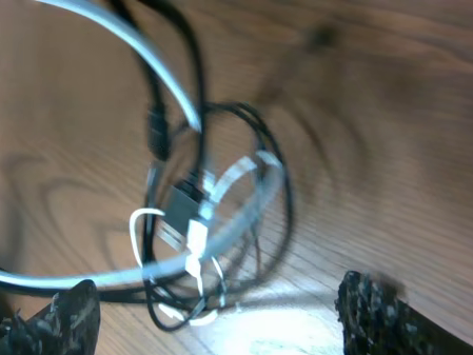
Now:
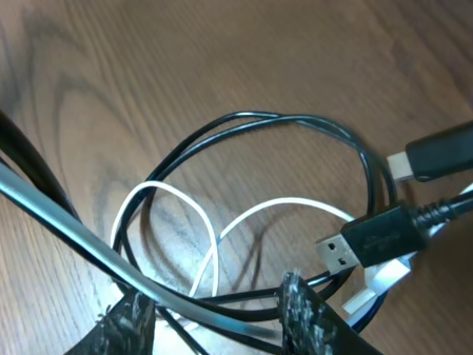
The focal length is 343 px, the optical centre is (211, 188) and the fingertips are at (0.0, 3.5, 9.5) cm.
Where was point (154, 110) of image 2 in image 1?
[106, 167]
